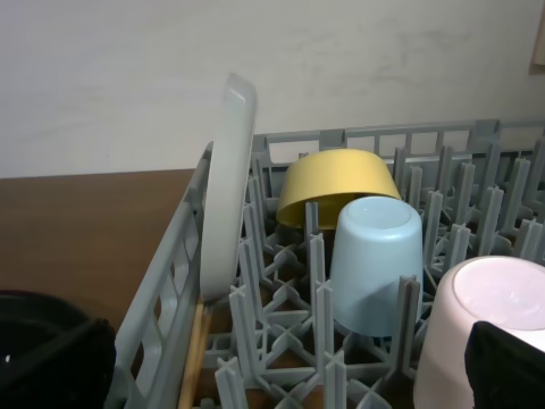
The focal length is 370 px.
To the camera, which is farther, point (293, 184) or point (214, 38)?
point (214, 38)

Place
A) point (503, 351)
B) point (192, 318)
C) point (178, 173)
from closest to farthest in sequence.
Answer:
point (503, 351) → point (192, 318) → point (178, 173)

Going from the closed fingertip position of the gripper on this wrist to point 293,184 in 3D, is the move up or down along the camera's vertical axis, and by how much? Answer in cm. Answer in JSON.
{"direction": "up", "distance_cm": 5.2}

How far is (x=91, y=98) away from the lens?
59.5 cm

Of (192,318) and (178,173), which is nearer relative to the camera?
(192,318)

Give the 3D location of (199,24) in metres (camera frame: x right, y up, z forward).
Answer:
(-0.105, 0.260, 0.534)

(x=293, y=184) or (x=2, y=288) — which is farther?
(x=2, y=288)

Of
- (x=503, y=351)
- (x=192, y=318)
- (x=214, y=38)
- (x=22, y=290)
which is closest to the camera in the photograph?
(x=503, y=351)

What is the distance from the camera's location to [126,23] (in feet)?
1.771

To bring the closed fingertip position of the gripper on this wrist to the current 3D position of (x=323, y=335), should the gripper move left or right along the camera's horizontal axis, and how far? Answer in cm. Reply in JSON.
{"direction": "right", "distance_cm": 3.0}

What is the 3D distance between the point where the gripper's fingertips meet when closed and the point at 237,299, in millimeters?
137

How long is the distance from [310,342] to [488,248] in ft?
0.639

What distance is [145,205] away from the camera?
54.6cm

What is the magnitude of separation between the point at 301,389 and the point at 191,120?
467 mm

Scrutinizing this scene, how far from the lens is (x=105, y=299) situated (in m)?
0.379

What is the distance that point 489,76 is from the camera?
1.772 feet

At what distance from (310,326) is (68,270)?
291 mm

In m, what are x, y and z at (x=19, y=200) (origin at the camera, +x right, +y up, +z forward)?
(-0.403, 0.006, 0.602)

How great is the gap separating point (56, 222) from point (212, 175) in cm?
40.1

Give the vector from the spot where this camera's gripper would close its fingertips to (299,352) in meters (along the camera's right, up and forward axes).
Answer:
(0.016, -0.077, 0.182)

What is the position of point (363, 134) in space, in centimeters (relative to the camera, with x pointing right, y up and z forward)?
(11.4, 8.7, 45.3)

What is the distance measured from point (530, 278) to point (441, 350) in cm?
5.2

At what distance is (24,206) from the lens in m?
0.584

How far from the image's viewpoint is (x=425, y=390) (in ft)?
0.607

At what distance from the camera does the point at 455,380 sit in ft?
0.523

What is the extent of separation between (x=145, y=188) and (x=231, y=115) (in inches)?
15.96

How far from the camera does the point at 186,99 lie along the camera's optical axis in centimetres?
58.6
